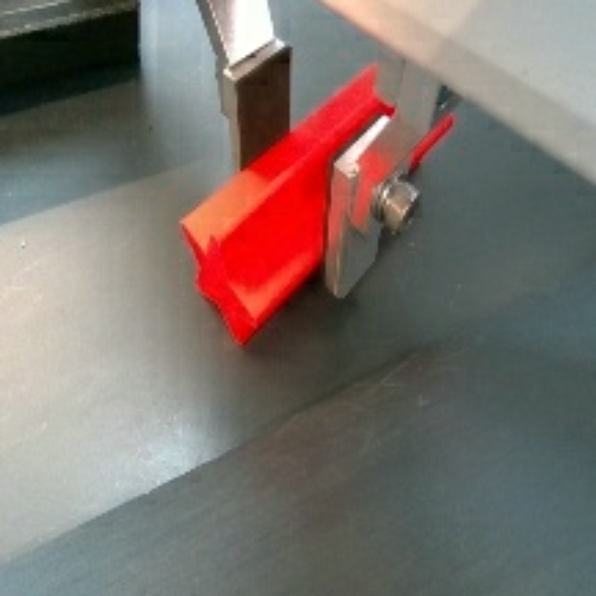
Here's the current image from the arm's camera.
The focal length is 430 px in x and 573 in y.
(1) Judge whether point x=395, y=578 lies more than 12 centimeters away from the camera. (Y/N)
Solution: N.
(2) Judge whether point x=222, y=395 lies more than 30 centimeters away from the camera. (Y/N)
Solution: N.
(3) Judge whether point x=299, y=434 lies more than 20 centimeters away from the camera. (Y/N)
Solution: N.
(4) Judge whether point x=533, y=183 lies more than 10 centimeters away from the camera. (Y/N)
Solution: Y.
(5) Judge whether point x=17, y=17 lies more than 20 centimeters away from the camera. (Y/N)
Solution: N.
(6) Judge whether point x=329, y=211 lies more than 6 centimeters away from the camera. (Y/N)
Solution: Y.
